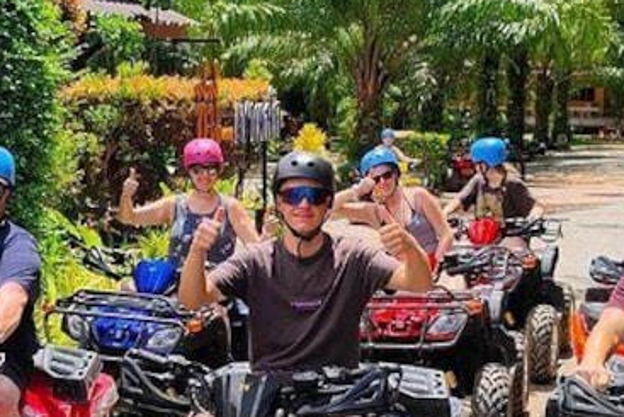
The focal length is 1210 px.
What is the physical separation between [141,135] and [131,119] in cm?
29

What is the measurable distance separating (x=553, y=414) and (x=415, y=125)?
91.6 ft

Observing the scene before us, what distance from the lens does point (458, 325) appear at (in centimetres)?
674

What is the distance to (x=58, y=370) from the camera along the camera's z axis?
17.1 ft

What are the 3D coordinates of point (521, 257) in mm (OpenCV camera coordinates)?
(1445, 343, 8399)

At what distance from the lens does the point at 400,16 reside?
2235cm

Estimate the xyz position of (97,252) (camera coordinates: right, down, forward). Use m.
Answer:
(-1.38, 0.28, 7.77)

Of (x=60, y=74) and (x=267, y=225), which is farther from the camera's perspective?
(x=267, y=225)

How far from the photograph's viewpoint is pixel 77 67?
14.5m

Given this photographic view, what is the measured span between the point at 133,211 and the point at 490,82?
25658mm

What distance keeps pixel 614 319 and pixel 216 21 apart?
17487mm

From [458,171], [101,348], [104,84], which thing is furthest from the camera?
[458,171]

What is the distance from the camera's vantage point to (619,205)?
74.3ft

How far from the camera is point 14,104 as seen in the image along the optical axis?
301 inches

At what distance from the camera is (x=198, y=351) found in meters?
6.49

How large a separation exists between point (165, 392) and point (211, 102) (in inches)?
427

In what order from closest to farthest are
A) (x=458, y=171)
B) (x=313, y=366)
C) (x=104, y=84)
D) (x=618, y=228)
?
(x=313, y=366) < (x=104, y=84) < (x=618, y=228) < (x=458, y=171)

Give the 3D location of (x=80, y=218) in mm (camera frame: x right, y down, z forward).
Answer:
(-2318, 104, 12125)

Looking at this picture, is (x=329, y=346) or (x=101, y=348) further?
(x=101, y=348)

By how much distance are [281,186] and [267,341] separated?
59 centimetres

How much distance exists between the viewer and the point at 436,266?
7.72m

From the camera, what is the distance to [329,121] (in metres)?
34.8

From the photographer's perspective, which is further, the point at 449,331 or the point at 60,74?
the point at 60,74
